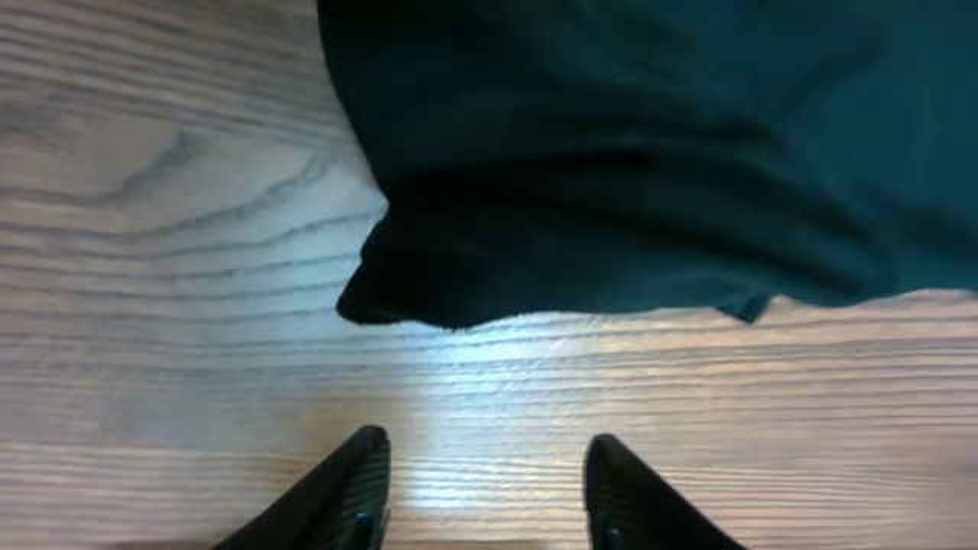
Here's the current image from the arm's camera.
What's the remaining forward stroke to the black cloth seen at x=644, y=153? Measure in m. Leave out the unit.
0.064
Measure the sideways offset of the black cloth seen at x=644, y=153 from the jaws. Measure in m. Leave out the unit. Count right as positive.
0.042
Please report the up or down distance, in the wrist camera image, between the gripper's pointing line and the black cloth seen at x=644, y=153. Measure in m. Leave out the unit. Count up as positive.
0.043
